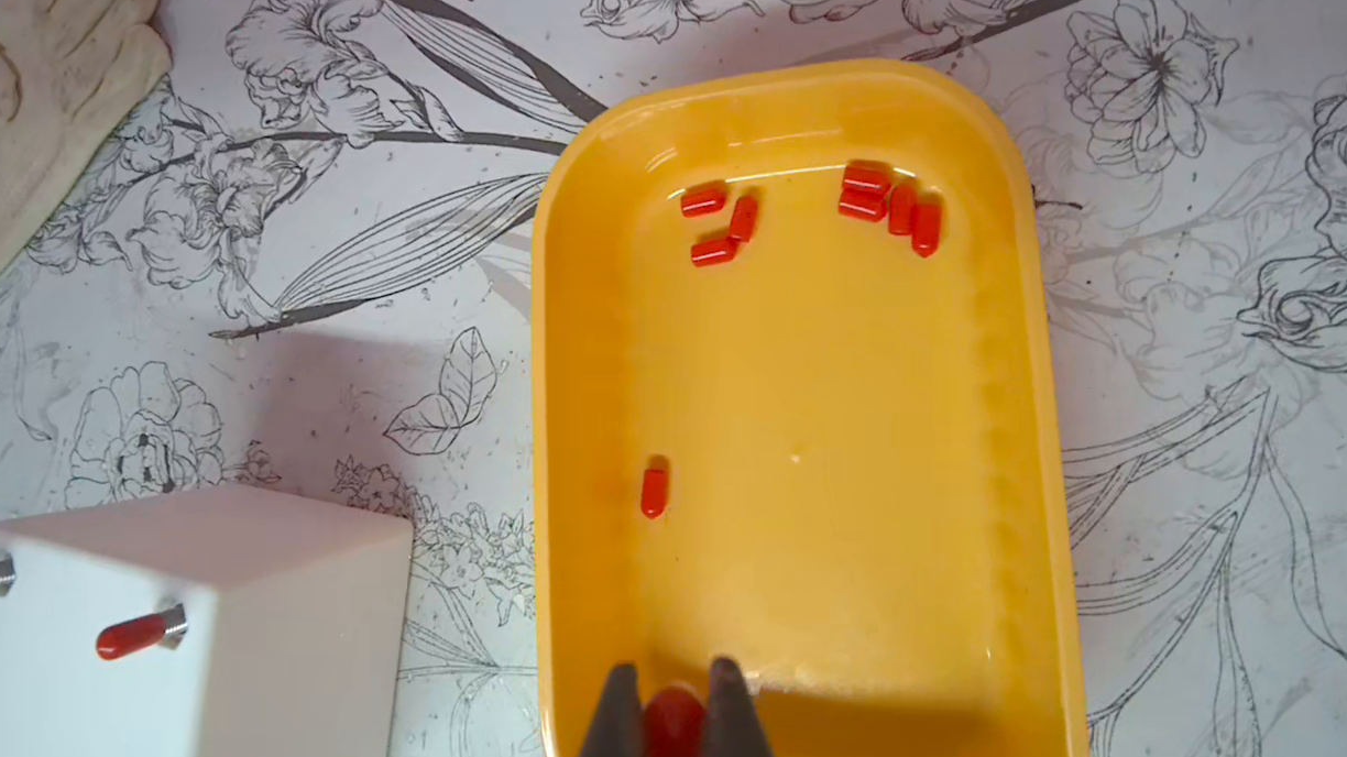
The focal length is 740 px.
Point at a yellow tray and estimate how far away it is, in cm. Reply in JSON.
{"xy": [832, 381], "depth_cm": 29.3}
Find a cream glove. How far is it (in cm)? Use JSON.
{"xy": [10, 96], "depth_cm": 43.7}
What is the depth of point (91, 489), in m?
0.40
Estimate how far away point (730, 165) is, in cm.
30.5
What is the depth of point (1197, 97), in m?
0.27
